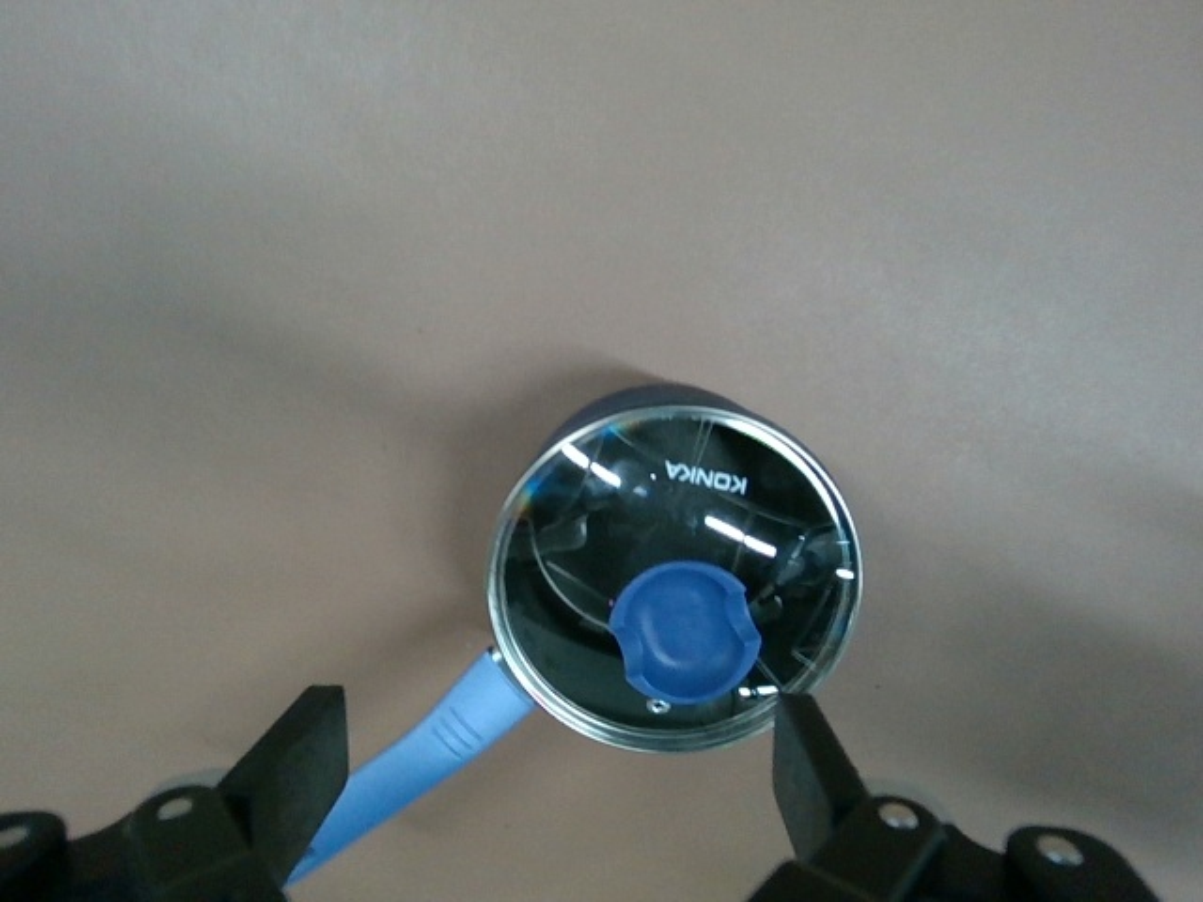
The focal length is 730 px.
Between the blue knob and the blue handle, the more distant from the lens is the blue handle.
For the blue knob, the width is 0.05 metres.
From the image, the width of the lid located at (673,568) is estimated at 0.16 metres.
